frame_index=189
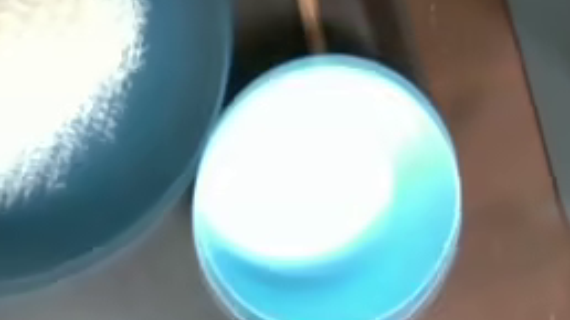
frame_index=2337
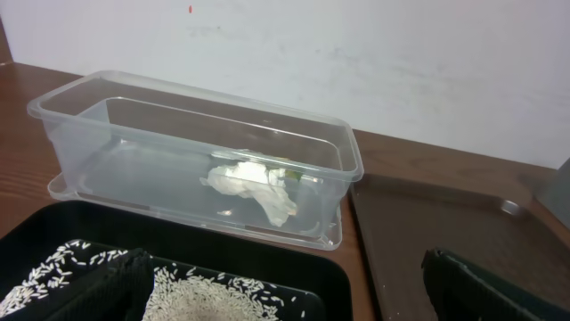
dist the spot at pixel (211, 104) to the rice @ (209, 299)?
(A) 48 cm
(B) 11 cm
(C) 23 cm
C
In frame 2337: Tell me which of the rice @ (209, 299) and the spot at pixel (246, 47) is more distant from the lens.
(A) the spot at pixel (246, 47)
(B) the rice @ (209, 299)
A
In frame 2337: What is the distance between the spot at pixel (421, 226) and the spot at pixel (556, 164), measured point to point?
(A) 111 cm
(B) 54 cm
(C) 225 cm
B
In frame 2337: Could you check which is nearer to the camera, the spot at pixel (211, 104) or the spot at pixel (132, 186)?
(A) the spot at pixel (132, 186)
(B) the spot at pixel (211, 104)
A
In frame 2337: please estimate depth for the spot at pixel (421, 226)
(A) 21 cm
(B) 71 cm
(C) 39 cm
C
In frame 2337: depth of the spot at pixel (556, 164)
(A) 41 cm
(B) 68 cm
B
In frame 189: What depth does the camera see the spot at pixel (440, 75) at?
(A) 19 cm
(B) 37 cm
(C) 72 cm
B
